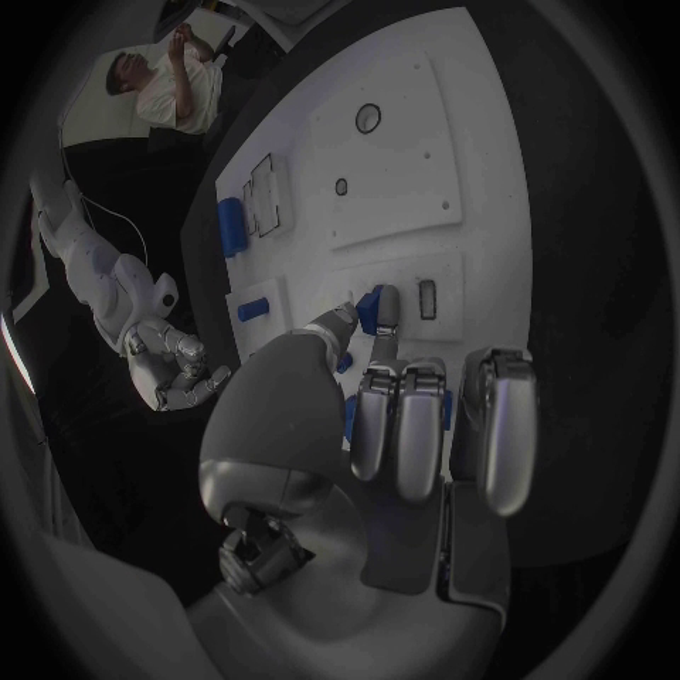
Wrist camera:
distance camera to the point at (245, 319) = 7.2 in
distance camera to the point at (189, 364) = 7.6 in
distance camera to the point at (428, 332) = 5.3 in
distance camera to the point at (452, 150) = 3.7 in
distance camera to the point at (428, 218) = 4.5 in
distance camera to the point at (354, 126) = 4.6 in
